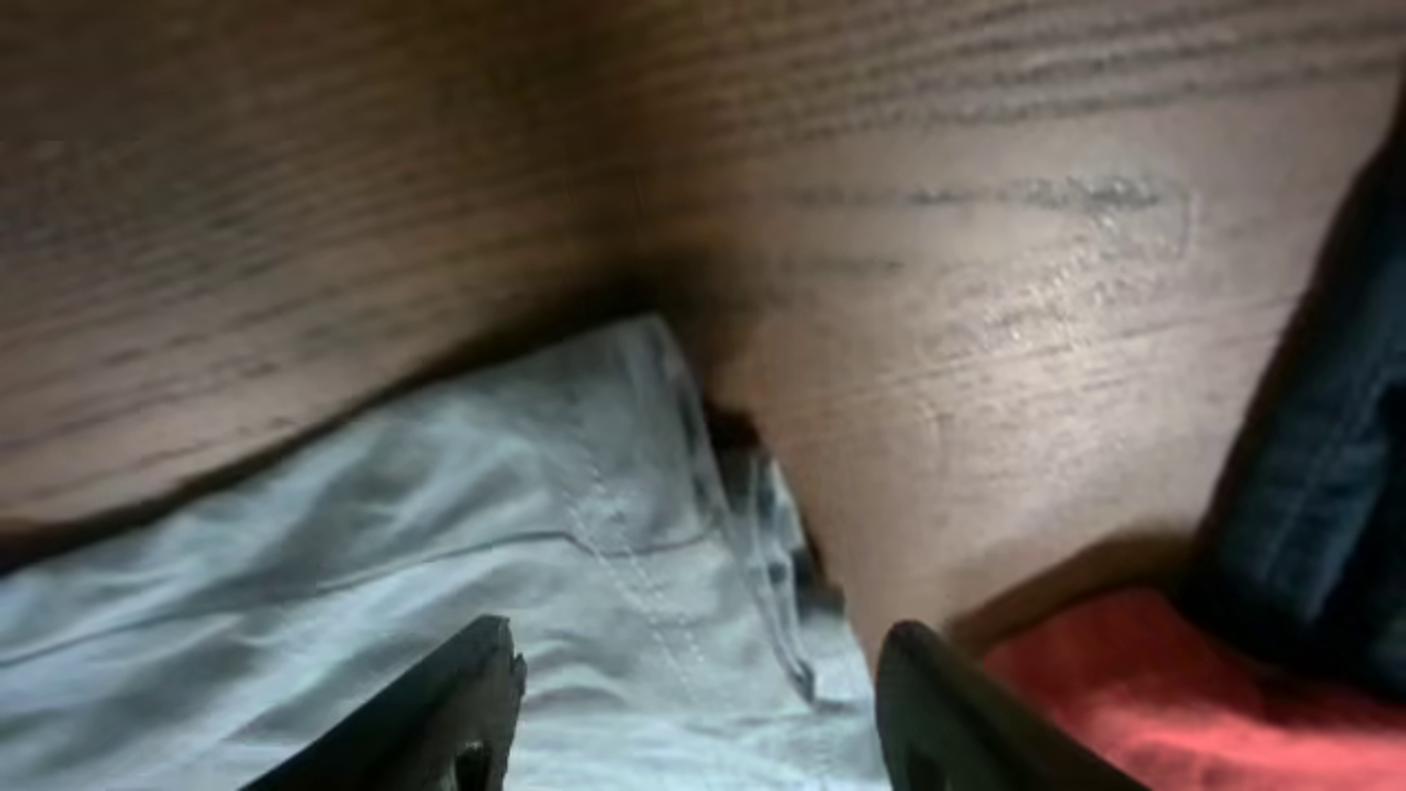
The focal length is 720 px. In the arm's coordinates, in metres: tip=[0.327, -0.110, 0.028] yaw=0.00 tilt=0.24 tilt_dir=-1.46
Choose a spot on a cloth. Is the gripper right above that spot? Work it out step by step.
Cloth: pixel (523, 497)
Spot straight below the gripper: (692, 507)
Error right in the picture: about -0.028 m
Error up in the picture: about 0.001 m
Picture right, in the arm's axes = (cos(yaw), sin(yaw)) = (cos(0.00), sin(0.00)) = (1.000, 0.000)
Picture up, in the arm's axes = (-sin(yaw), cos(yaw)) = (0.000, 1.000)
Move = error right * picture right + error up * picture up = -0.028 * (1.000, 0.000) + 0.001 * (0.000, 1.000) = (-0.028, 0.001) m
Goal = tip + move = (0.327, -0.110) + (-0.028, 0.001) = (0.299, -0.109) m
Distance to move = sqrt((-0.028)^2 + 0.001^2) = 0.028 m
Lined up (within 0.02 m)? 0.028 >= 0.02, so no
